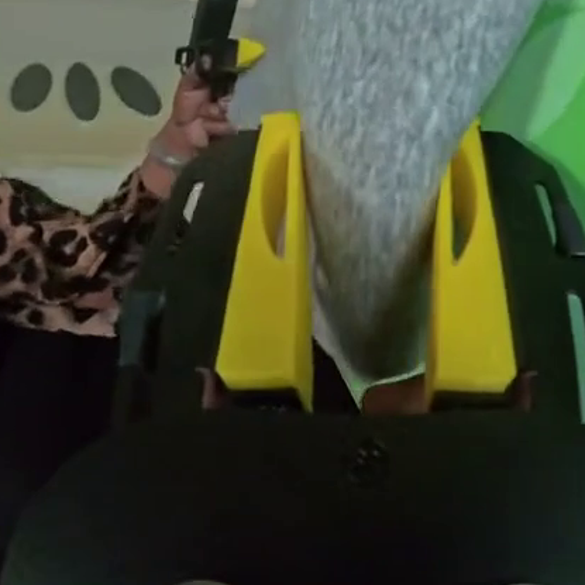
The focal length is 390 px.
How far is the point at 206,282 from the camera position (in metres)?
0.082

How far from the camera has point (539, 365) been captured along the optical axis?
6.2cm

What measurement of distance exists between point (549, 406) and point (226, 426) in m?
0.052

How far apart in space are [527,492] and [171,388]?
0.059m

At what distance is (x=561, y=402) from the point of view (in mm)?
58

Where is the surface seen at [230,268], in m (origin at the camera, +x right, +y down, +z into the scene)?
(-0.013, -0.005, 0.082)

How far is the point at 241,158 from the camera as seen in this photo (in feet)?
0.319

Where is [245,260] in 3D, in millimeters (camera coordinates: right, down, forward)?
(-10, -6, 83)

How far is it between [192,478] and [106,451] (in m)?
0.016

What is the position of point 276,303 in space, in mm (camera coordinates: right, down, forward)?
(-3, 2, 77)

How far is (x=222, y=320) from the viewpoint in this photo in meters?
0.077

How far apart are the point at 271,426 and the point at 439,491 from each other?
25 millimetres

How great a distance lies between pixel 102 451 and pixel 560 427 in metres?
0.070

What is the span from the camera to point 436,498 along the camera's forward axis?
1.94 inches

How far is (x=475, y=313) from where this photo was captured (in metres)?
0.069

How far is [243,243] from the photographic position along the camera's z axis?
85mm

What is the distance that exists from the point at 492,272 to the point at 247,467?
0.056 m

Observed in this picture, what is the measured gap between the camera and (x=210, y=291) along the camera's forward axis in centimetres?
8.0
